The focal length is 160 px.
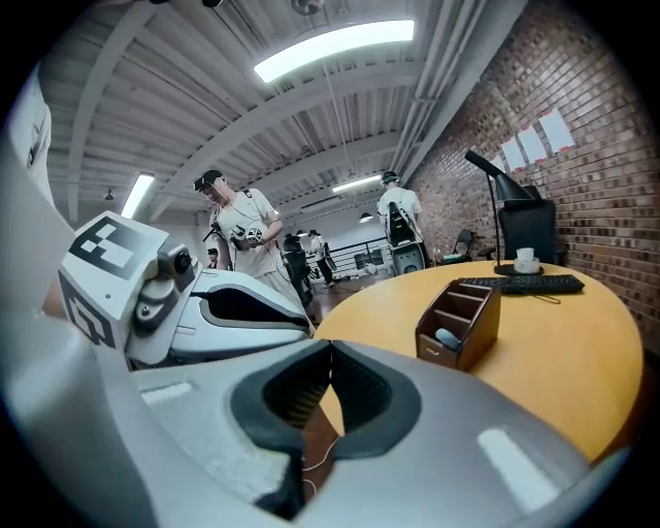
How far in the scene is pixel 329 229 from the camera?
5074 mm

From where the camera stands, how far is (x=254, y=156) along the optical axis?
7.558ft

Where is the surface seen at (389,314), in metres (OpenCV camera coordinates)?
(0.192, 0.174, 0.493)

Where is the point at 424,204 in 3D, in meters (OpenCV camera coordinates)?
(2.234, -1.399, 3.332)

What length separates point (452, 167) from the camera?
1.857 metres

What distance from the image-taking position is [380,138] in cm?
252.7

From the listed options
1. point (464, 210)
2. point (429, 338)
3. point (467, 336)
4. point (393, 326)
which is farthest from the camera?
point (464, 210)

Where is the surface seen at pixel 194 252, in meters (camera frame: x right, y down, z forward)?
(-3.599, -0.266, 3.287)

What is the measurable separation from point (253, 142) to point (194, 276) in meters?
2.903

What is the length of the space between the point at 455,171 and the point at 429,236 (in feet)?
6.346

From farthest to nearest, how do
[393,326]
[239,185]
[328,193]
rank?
[328,193]
[239,185]
[393,326]

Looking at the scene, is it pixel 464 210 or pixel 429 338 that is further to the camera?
pixel 464 210

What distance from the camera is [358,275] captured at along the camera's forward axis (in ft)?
15.335

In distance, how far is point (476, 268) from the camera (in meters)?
0.595

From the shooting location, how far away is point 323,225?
200.30 inches

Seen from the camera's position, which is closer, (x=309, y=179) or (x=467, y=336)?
(x=467, y=336)

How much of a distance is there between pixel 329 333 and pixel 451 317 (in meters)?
0.354

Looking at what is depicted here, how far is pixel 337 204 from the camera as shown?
4.867 metres

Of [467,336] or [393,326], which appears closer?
[467,336]

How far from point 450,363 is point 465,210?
2725 millimetres

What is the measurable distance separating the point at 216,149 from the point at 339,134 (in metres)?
2.059

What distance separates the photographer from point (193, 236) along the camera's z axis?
3280mm

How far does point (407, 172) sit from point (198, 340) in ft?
15.699
